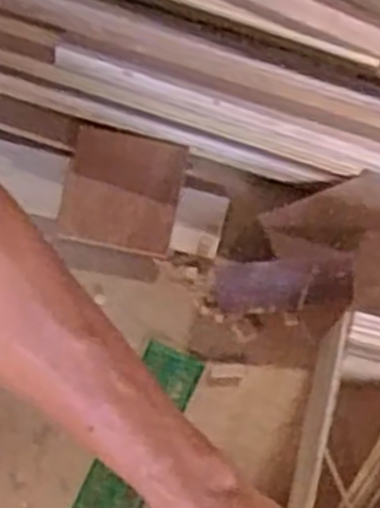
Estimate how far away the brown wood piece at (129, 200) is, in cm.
63.8
